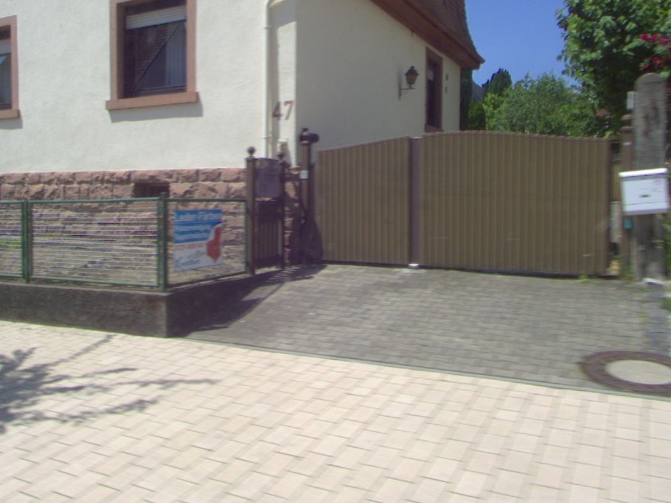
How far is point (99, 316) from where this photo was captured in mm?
6154

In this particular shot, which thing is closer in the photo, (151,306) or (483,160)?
(151,306)

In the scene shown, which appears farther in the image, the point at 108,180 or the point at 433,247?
the point at 108,180

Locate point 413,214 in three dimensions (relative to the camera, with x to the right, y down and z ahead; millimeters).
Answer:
(914, -432, 7552)

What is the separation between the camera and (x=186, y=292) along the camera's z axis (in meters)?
6.03

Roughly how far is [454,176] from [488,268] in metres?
1.08

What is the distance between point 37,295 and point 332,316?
10.6 feet

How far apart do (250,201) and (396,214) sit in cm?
178

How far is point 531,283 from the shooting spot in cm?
674

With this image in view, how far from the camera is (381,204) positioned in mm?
7692

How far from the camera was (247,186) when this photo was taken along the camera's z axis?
27.6 feet

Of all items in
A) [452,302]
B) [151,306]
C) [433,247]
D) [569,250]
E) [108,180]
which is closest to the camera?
[151,306]

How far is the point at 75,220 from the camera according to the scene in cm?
982

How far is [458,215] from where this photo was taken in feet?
24.0

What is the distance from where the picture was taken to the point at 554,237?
6916 millimetres

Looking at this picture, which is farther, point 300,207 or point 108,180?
point 108,180

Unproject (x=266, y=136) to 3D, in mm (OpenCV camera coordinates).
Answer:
(-930, -1480, 8164)

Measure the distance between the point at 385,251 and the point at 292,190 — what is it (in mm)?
1458

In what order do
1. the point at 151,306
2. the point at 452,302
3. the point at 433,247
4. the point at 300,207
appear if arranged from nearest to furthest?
the point at 151,306
the point at 452,302
the point at 433,247
the point at 300,207

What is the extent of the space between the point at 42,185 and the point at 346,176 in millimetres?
5652

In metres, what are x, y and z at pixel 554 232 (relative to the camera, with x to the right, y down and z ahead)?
(2.32, -0.20, 6.92)

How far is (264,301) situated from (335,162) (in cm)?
209

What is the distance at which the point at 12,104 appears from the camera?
10.6 m
